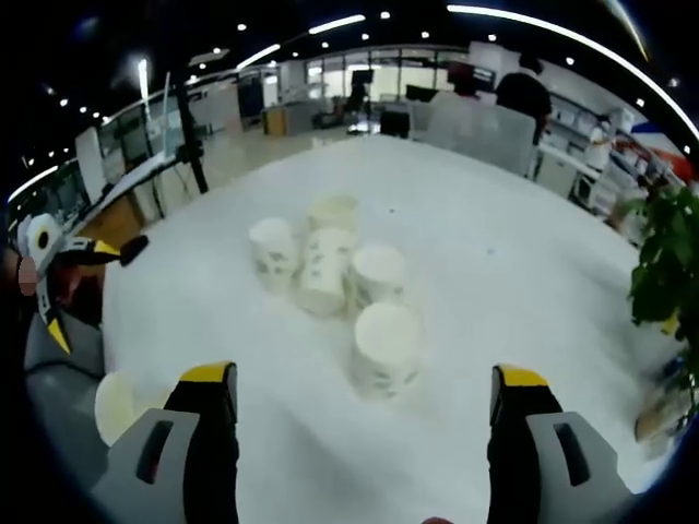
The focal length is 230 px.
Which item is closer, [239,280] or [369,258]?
[369,258]

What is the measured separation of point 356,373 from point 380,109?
5054 mm

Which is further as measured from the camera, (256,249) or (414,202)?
(414,202)

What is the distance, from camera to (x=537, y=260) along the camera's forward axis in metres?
0.337

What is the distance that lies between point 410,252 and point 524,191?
0.553 m

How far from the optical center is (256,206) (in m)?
0.462

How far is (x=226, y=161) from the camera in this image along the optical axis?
3.393m

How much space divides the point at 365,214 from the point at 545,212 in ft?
1.696

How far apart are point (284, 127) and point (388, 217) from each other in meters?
4.986

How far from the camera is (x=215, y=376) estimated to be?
0.081 meters

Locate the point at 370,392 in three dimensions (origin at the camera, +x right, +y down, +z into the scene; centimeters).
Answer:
(0.9, 11.3, 18.5)

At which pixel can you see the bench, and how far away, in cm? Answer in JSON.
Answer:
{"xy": [492, 252], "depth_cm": 34.9}

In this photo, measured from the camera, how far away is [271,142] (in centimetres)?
401.7

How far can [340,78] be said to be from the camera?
4012 mm

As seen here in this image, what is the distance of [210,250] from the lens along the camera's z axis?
0.354 metres

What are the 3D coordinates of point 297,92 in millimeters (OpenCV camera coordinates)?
(-1460, -3992, 4080)

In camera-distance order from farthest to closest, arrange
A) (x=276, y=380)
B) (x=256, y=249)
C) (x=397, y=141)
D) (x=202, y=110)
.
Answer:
(x=202, y=110) > (x=397, y=141) > (x=256, y=249) > (x=276, y=380)

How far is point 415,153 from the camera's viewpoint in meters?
0.758
